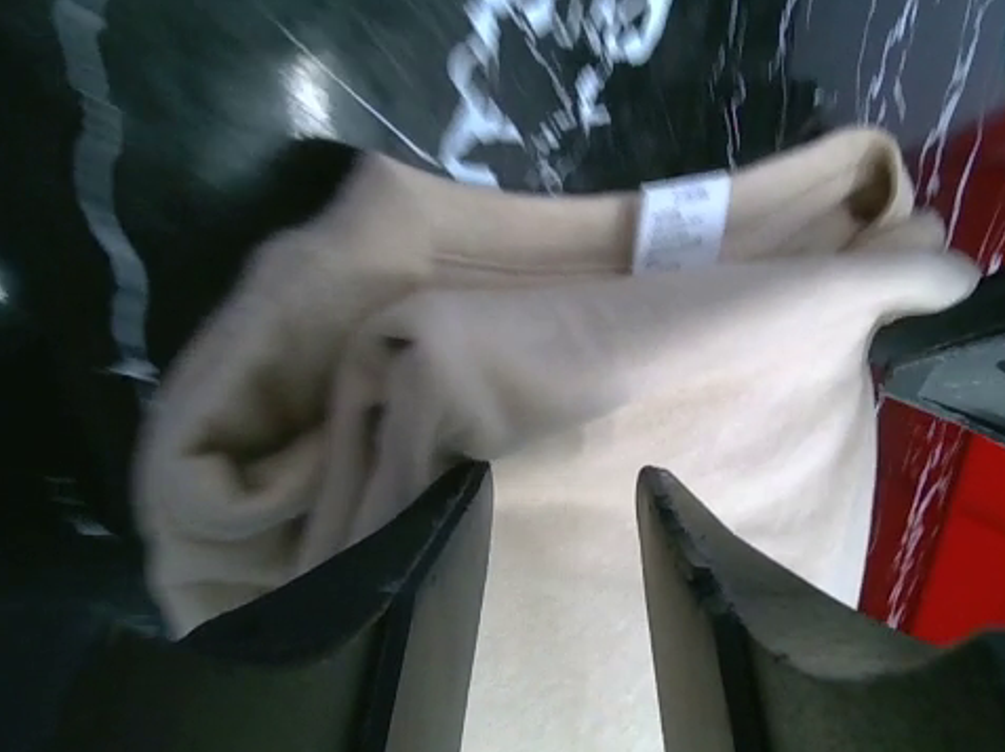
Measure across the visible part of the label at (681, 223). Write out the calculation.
Actual span ≈ 1.9 cm
Edges: (681, 180), (681, 268)
Span in the image = 268 - 180 = 88 px
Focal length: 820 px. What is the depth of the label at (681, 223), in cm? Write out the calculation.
Depth = focal length · actual span / span in the image = 820 · 1.9 / 88 = 17.7 cm
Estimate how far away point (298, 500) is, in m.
0.121
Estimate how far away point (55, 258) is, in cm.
9.3
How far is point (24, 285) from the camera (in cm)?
9.1
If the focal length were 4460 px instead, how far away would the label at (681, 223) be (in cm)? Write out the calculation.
Depth = focal length · actual span / span in the image = 4460 · 1.9 / 88 = 96.3 cm
